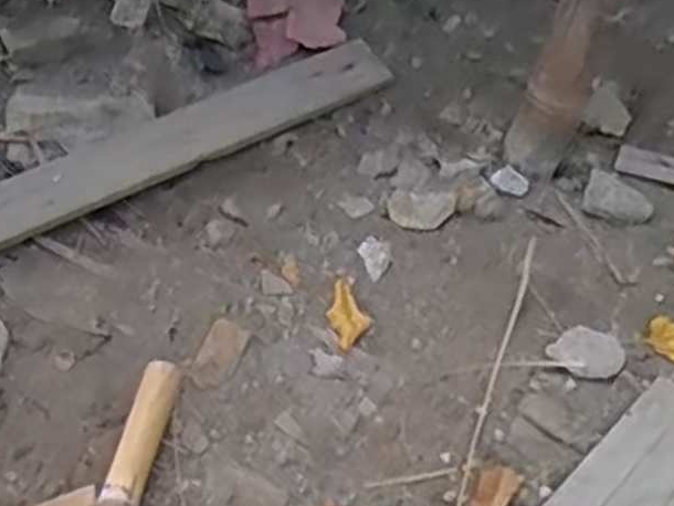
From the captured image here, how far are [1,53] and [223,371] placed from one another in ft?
1.937

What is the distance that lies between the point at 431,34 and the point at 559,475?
61.1cm

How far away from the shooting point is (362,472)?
0.855m

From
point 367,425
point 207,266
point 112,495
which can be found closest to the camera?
point 112,495

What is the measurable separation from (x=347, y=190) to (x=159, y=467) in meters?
0.398

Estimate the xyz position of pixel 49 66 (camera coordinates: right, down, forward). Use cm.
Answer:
(-39.1, -25.4, 113.3)

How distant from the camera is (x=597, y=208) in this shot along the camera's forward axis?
1020 millimetres

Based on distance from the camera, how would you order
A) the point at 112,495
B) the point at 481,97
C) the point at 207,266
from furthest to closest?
the point at 481,97, the point at 207,266, the point at 112,495

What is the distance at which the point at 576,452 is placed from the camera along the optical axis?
0.873m

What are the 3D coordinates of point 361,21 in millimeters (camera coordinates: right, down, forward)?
(33, -319, 1199)

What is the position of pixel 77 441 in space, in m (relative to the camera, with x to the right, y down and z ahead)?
(-0.263, 0.193, 0.863)

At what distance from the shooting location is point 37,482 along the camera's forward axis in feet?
2.790

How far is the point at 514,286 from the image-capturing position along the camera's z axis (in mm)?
966

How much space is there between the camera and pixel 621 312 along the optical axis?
95.5cm

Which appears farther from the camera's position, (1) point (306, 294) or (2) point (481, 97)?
(2) point (481, 97)

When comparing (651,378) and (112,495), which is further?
(651,378)

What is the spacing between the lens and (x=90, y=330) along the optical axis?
926mm

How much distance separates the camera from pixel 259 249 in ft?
3.279

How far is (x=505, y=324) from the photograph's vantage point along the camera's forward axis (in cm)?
94.4

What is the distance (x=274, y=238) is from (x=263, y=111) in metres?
0.191

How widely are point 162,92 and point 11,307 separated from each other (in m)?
0.349

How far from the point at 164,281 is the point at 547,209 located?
445 millimetres

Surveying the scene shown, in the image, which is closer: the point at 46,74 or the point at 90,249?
the point at 90,249
